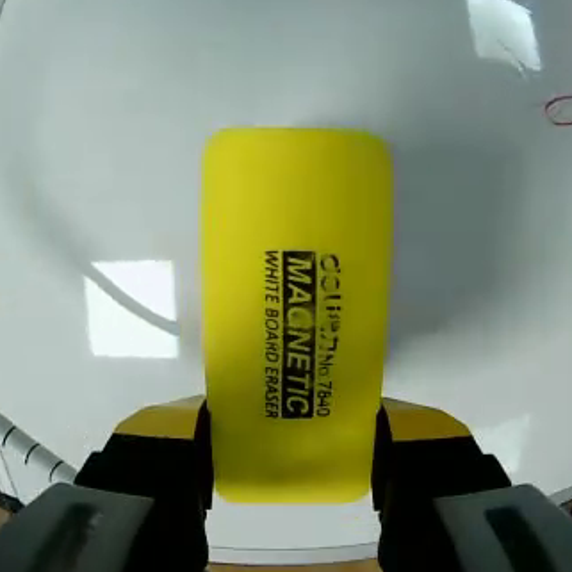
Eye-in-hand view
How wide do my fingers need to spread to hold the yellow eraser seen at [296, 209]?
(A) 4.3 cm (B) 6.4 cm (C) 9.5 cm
A

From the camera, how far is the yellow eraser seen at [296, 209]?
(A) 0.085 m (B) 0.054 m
A

